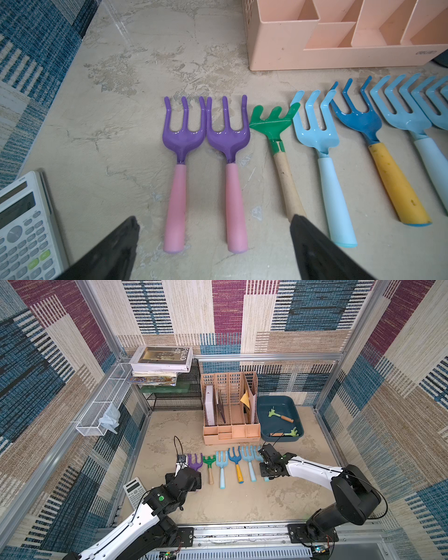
The axial distance from the jaws to the purple rakes at (206,131) is 7.0 in.
The side offset from the fingertips to the purple rakes at (206,131) works out to 0.8 in to the left.
